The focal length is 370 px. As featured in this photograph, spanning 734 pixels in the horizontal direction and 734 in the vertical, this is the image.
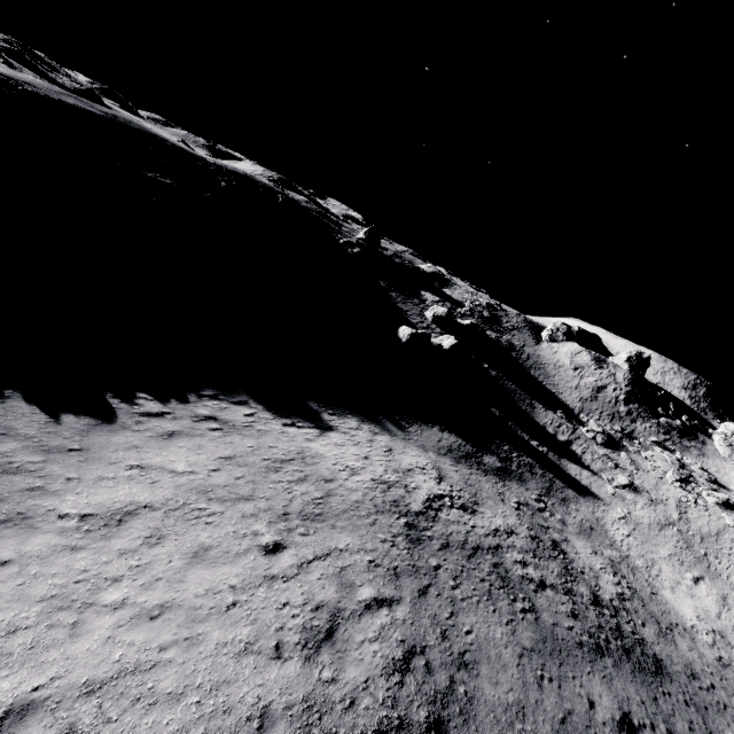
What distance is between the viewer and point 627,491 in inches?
1196

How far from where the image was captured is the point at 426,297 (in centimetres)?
4656

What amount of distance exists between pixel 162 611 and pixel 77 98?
45085 millimetres

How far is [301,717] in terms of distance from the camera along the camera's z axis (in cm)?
748

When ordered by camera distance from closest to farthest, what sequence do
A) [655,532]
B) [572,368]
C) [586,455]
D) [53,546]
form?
1. [53,546]
2. [655,532]
3. [586,455]
4. [572,368]

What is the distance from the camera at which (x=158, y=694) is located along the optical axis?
6.81 metres

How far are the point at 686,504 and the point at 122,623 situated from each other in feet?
130

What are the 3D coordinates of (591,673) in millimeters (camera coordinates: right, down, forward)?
(7727, 10573, 12648)

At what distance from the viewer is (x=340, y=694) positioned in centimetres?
816

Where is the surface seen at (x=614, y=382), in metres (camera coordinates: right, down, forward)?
(28.28, 1.77, 42.00)

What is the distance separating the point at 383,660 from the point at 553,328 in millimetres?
47805

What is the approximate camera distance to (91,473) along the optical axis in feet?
34.2

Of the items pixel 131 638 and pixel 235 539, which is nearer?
pixel 131 638

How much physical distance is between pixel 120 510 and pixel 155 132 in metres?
43.5

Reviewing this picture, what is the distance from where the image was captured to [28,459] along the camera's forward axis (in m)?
9.84

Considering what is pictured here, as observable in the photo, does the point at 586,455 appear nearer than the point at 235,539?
No

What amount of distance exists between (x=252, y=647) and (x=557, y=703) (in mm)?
9264

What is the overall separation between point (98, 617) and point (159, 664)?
1.63 meters

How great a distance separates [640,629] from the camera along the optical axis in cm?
1714

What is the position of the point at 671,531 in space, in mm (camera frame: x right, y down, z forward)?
(22998, 12430, 27719)

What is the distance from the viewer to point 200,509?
1088cm

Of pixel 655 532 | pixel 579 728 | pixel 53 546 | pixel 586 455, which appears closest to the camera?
pixel 53 546

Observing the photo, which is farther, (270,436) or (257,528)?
(270,436)
